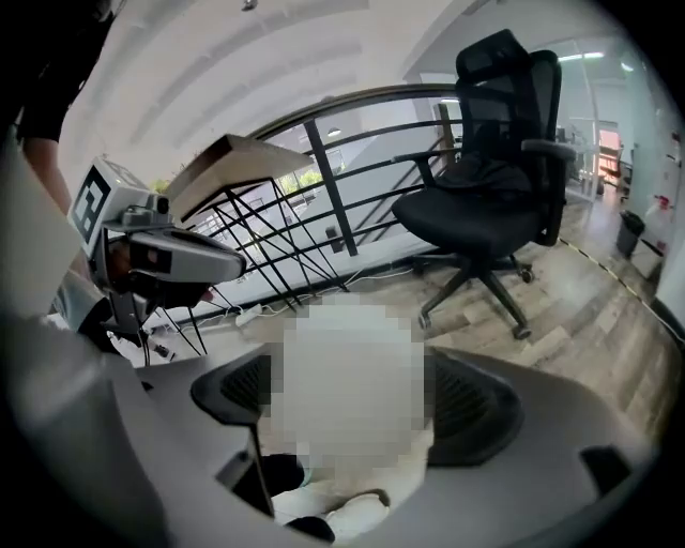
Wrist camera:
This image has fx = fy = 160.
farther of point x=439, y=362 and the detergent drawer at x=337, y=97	Not visible
distance between point x=480, y=288 and point x=431, y=280 (meters)	0.254
point x=325, y=286/the black office chair at x=491, y=203 farther from lens	point x=325, y=286
